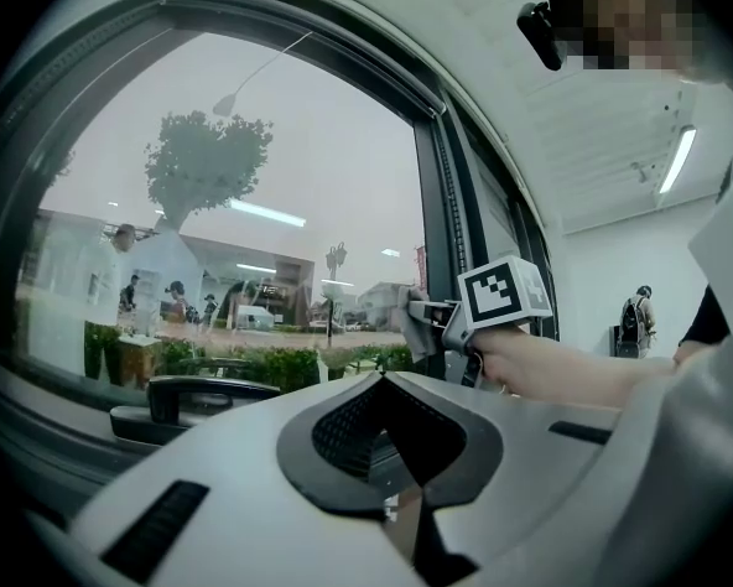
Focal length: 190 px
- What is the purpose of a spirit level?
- A spirit level is used to check whether a surface is perfectly horizontal or vertical.
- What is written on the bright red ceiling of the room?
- The ceiling is white rather than red, and no writing is visible on it.
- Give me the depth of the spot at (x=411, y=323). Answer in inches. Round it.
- 11 inches.
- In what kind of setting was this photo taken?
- The photo was taken indoors, beside a large window that looks out onto greenery and a street.
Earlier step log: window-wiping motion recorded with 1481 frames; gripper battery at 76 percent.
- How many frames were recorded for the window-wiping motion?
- 1481 frames
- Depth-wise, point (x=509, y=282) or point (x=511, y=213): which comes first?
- Point (x=509, y=282).
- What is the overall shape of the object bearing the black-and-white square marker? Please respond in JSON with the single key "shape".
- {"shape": "cube"}
